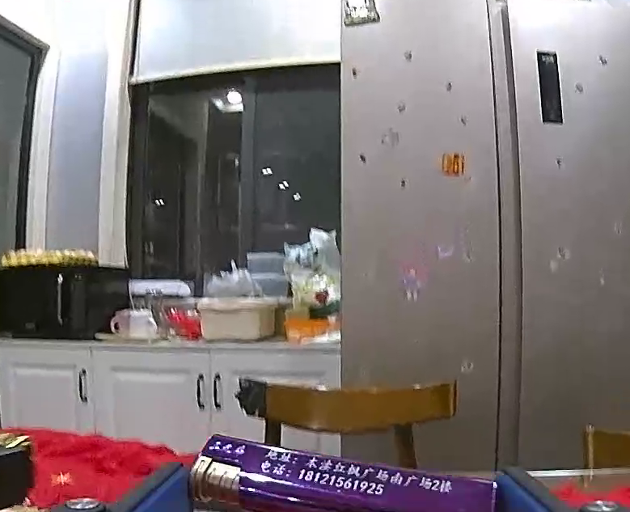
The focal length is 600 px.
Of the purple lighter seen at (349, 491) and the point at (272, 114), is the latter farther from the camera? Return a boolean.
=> True
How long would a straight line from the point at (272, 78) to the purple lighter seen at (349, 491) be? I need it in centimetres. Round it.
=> 246 cm.
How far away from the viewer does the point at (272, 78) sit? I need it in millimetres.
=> 2447 mm.
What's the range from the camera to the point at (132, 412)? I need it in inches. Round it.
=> 76 in.
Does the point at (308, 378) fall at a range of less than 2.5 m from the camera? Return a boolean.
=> True
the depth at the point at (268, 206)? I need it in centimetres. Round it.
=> 241 cm.
